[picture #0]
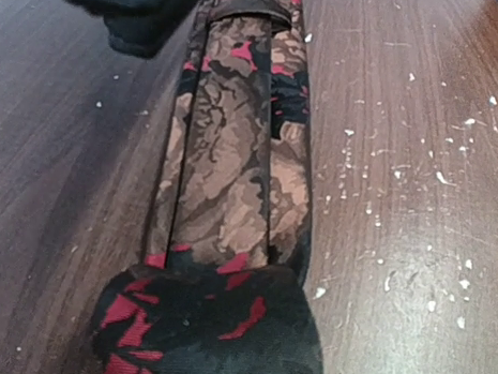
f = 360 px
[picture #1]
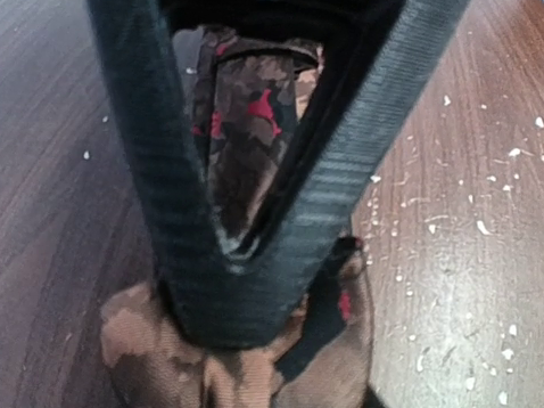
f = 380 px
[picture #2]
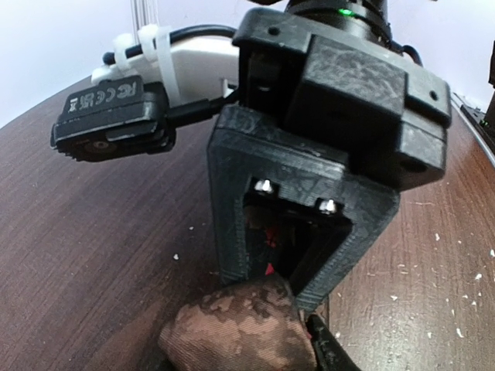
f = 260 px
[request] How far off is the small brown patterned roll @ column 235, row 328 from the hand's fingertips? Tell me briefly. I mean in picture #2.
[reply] Around 4.0 centimeters, I'd say.
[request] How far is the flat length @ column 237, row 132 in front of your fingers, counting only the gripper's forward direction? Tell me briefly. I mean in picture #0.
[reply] 6.4 centimeters more.
